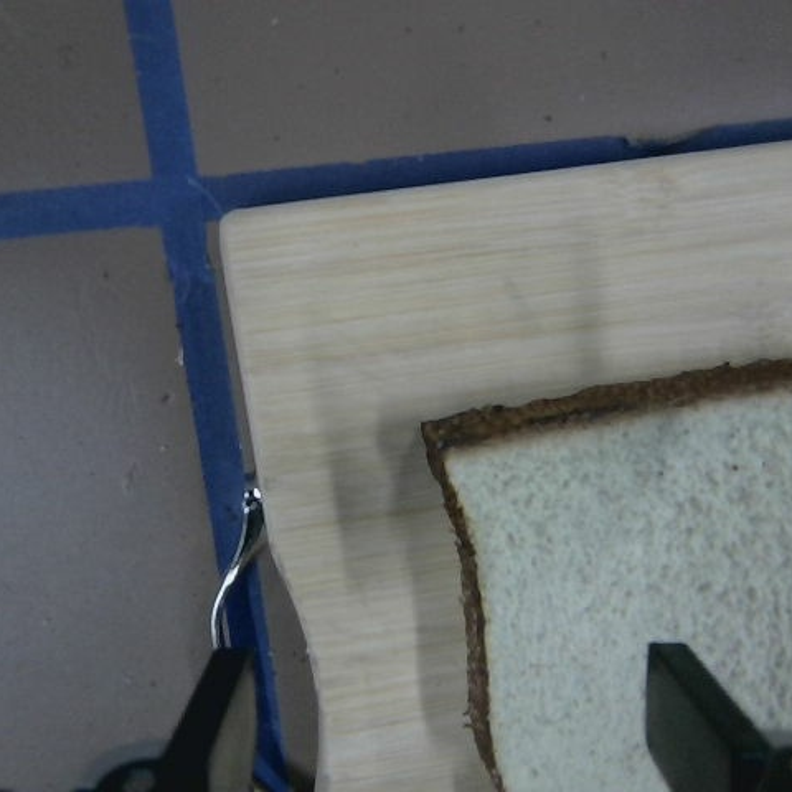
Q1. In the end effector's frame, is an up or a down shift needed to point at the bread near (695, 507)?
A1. up

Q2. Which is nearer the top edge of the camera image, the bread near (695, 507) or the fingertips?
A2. the bread near (695, 507)

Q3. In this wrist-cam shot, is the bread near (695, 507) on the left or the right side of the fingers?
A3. right

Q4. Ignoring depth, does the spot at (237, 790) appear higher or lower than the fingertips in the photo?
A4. lower

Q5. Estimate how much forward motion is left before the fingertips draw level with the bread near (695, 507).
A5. about 2.0 centimeters

